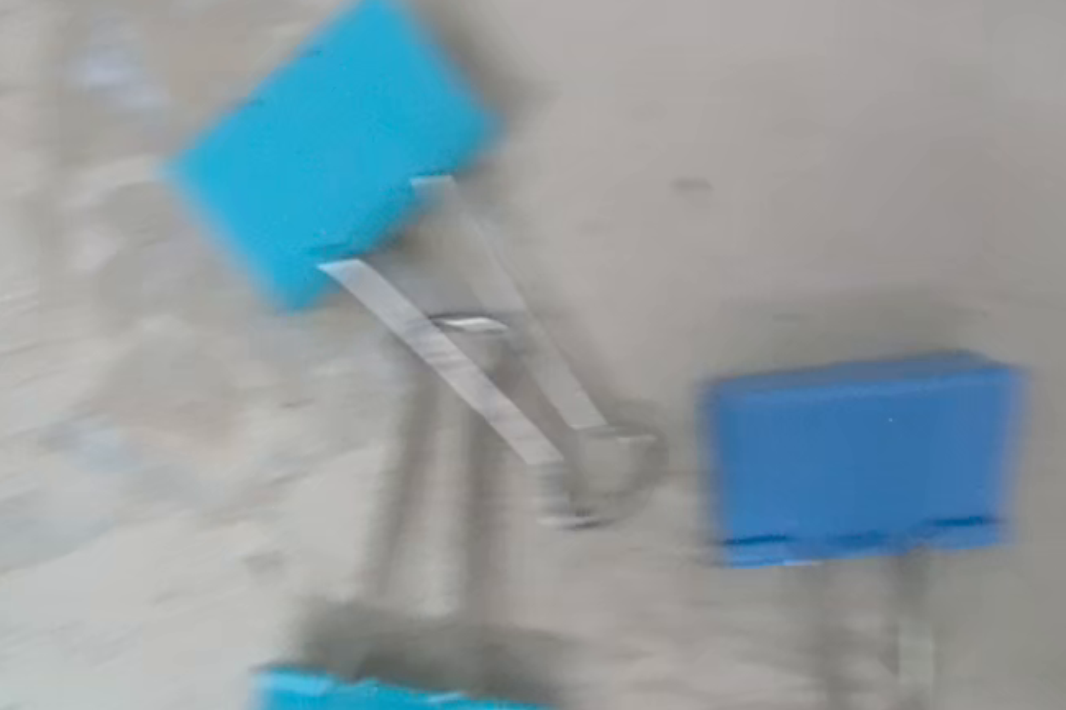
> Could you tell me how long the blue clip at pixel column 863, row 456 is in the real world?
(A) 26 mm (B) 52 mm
B
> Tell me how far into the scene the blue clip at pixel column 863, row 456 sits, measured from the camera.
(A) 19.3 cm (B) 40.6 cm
A
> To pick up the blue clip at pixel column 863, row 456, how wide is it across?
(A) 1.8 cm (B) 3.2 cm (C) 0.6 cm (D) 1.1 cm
B
